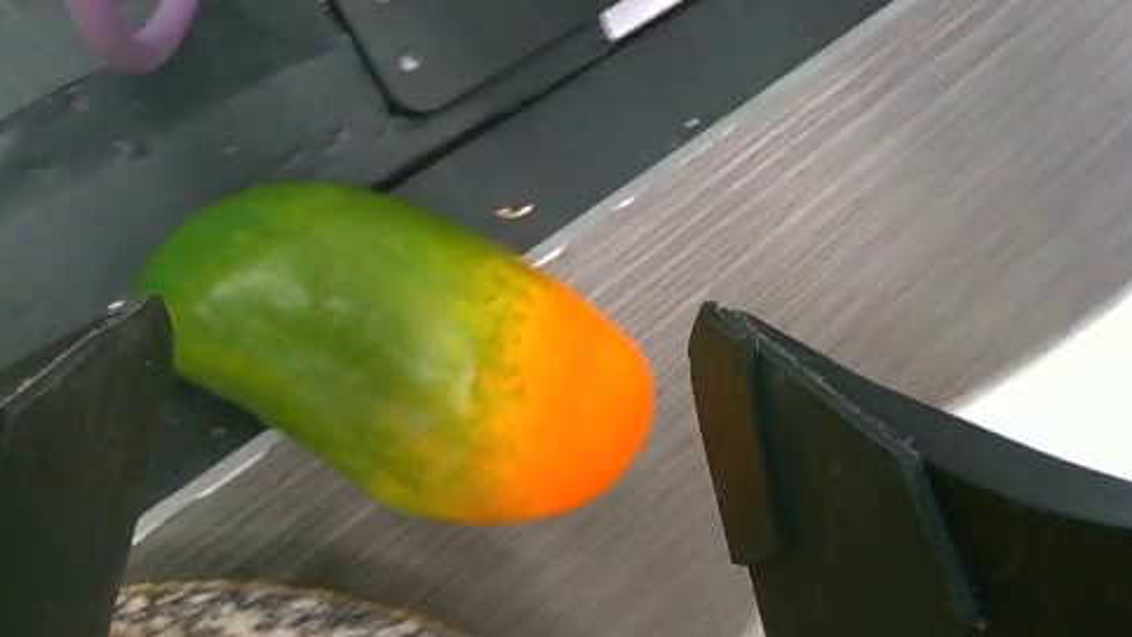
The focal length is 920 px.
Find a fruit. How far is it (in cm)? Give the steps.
Pixel: (438, 367)
Edges: (331, 461), (469, 234)
Size in the image = sqrt((469 - 331)^2 + (461 - 234)^2) = 266 px
Actual size ≈ 5.8 cm
Distance = focal length * actual size / size in the image = 920 * 5.8 / 266 = 20.1 cm
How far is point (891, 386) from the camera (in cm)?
29.9
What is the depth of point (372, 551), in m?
0.242
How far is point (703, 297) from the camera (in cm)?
27.8
